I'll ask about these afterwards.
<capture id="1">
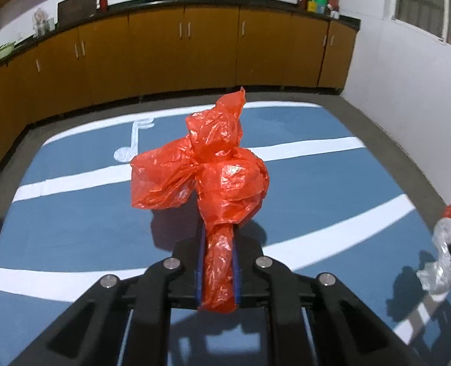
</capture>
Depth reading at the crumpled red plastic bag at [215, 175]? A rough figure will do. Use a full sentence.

The crumpled red plastic bag at [215, 175] is at a depth of 11 centimetres.

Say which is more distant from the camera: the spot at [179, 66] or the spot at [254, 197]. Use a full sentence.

Of the spot at [179, 66] and the spot at [254, 197], the more distant from the viewpoint is the spot at [179, 66].

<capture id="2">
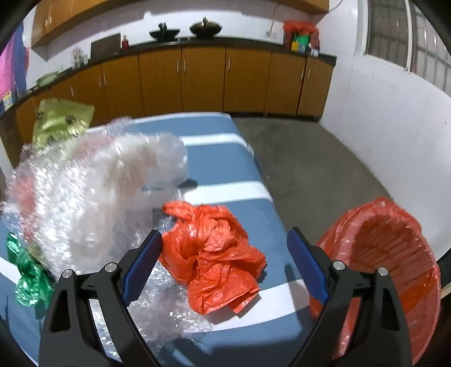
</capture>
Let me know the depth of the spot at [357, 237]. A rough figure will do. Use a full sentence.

The spot at [357, 237] has a depth from the camera of 16 centimetres.

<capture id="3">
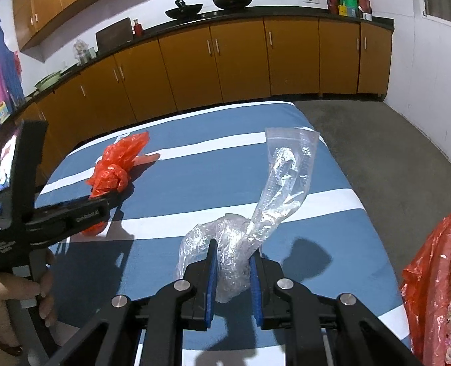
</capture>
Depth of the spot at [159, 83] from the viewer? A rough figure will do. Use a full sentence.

The spot at [159, 83] is at a depth of 139 centimetres.

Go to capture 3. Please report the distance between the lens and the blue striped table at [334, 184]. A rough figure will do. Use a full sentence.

From where the picture was taken, the blue striped table at [334, 184] is about 20 centimetres away.

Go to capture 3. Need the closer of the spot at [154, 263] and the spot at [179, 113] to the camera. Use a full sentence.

Of the spot at [154, 263] and the spot at [179, 113], the camera is closer to the spot at [154, 263].

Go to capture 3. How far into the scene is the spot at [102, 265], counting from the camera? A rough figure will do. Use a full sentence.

In camera coordinates, the spot at [102, 265] has a depth of 17 centimetres.

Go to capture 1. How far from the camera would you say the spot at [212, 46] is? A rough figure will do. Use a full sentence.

Seen from the camera, the spot at [212, 46] lies at a depth of 121 centimetres.

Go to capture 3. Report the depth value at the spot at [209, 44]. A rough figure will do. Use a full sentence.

Along the camera's viewing axis, the spot at [209, 44] is 121 centimetres out.

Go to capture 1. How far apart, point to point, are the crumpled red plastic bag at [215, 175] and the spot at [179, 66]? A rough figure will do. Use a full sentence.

The distance from the crumpled red plastic bag at [215, 175] to the spot at [179, 66] is 145 centimetres.

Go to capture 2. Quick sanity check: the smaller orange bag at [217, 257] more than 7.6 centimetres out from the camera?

yep

